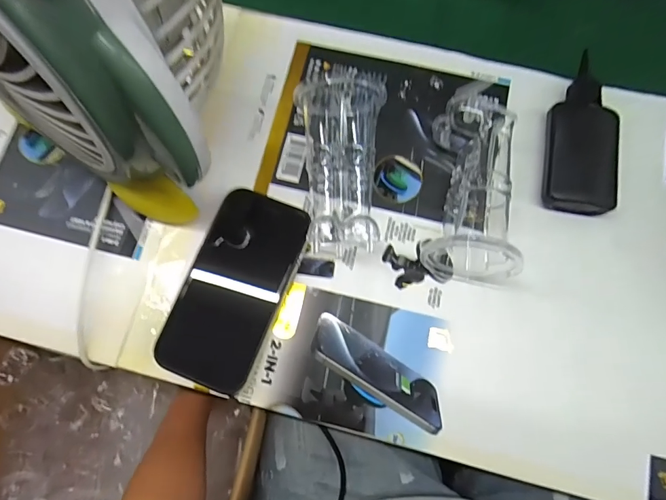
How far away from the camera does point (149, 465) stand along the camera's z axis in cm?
41.6

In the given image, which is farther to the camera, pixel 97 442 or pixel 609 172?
pixel 97 442

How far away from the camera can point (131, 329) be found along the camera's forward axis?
321 mm

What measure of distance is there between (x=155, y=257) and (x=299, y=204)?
0.412 ft

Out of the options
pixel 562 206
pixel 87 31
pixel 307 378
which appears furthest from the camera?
pixel 562 206

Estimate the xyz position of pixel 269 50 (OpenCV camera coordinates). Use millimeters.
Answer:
(-58, -182, 382)

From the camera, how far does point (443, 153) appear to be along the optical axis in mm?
369

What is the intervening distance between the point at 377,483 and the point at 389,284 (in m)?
0.232

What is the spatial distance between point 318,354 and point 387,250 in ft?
0.328

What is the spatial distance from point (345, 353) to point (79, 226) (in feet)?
0.790

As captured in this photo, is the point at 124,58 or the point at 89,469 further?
the point at 89,469

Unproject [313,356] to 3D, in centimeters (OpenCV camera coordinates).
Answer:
(-1.5, 8.2, 32.3)

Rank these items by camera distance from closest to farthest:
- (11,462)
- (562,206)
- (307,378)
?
1. (307,378)
2. (562,206)
3. (11,462)

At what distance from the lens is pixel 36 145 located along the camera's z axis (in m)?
0.351

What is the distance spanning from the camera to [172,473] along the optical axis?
1.383 ft

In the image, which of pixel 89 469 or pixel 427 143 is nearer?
pixel 427 143

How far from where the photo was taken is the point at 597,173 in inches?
14.20

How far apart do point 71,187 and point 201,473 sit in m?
0.322

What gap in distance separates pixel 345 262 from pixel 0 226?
29.0cm

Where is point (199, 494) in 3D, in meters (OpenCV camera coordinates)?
(-0.138, 0.253, 0.429)

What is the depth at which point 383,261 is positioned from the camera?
344mm

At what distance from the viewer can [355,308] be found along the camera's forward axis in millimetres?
333

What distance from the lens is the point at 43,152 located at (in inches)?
13.74
